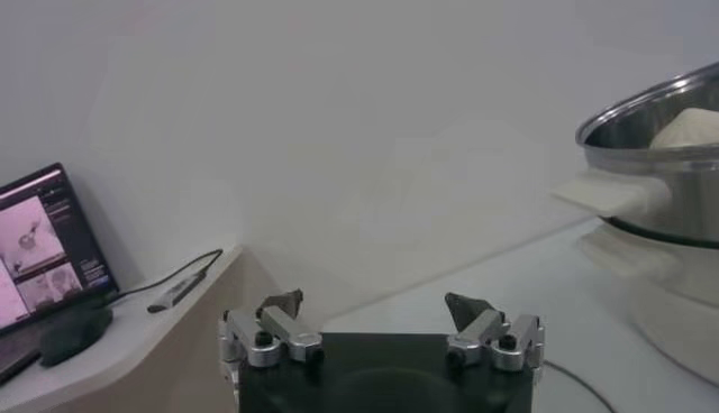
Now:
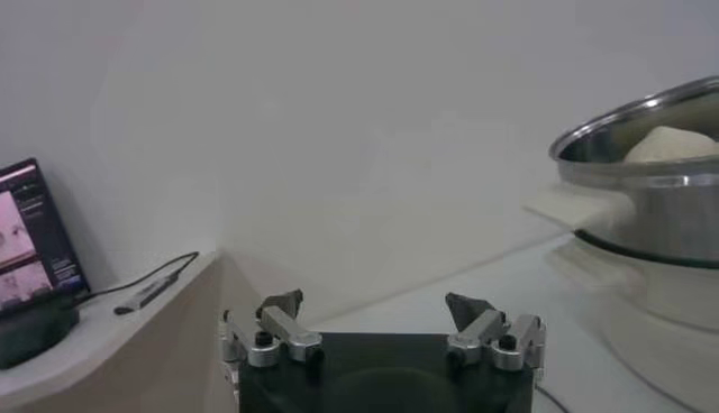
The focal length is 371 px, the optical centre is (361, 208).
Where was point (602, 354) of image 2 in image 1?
[633, 339]
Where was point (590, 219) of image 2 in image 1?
[624, 205]
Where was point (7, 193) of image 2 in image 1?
[35, 198]
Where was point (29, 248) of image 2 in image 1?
[59, 250]
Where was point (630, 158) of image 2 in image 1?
[659, 143]
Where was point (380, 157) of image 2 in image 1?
[398, 149]
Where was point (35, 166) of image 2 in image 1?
[60, 171]
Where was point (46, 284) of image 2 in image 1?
[76, 285]
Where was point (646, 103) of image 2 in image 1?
[674, 84]
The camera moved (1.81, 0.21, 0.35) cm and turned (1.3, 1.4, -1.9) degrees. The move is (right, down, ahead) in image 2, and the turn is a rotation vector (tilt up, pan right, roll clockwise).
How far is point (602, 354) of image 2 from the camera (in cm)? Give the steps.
Same point in image 1: (633, 339)
Lens distortion: small
Corrected for the turn = (633, 339) rotated by (-1.3, -1.4, 1.9) degrees = (617, 355)
Parallax in x = 617 - 602 = 15 px
Pixels from centre = 617 - 361 = 256 px
Depth = (focal length * move right - pixels from centre * move ahead) / parallax = (371 * 1.81 - 256 * 0.35) / 15 = (671.51 - 89.6) / 15 = 581.91 / 15 = 38.8 cm
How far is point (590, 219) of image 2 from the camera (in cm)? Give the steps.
Same point in image 1: (624, 205)
Lens distortion: small
Corrected for the turn = (624, 205) rotated by (-1.3, -1.4, 1.9) degrees = (611, 222)
Parallax in x = 611 - 590 = 21 px
Pixels from centre = 611 - 361 = 250 px
Depth = (focal length * move right - pixels from centre * move ahead) / parallax = (371 * 1.81 - 250 * 0.35) / 21 = (671.51 - 87.5) / 21 = 584.01 / 21 = 27.8 cm
